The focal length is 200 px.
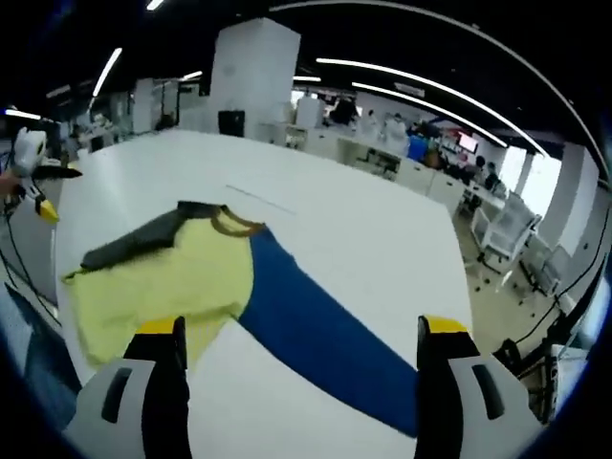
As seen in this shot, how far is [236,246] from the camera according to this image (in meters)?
0.371

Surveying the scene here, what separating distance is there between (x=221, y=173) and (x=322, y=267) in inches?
20.84

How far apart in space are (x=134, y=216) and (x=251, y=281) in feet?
1.256

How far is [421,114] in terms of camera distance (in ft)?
19.138

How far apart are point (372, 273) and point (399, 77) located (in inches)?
247.44

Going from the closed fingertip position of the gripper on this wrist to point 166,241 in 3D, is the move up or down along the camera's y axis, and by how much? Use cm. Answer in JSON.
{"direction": "up", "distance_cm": 3.4}

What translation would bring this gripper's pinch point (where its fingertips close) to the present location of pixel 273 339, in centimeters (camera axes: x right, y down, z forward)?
(-4.9, 8.6, 10.5)

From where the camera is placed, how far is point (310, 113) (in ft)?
7.362

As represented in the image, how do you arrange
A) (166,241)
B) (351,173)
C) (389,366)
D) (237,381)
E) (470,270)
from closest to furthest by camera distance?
(237,381), (389,366), (166,241), (351,173), (470,270)

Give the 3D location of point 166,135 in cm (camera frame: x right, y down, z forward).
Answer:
(-115.2, -80.8, 131.1)

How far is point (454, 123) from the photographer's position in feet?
17.409

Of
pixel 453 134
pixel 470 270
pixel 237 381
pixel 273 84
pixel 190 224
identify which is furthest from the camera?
pixel 453 134

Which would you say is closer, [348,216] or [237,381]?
[237,381]

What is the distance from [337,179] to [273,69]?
2.829 metres

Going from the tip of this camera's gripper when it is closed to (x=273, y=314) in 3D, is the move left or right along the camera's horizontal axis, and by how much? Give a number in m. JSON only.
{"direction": "left", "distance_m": 0.050}

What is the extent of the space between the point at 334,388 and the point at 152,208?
56.0 cm

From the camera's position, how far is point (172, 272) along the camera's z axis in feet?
0.927

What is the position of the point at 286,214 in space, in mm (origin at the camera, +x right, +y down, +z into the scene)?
(-39, -38, 502)

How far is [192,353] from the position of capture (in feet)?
0.622

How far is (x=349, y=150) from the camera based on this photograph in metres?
2.732

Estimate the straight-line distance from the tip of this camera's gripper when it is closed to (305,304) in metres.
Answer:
0.172

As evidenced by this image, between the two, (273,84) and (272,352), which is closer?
(272,352)

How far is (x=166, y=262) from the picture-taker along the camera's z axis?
0.296 meters

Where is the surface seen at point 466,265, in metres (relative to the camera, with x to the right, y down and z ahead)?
(1.688, 0.365, 1.559)

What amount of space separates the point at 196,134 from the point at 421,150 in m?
2.242

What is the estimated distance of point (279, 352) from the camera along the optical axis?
0.221 meters

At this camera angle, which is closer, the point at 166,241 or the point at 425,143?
the point at 166,241
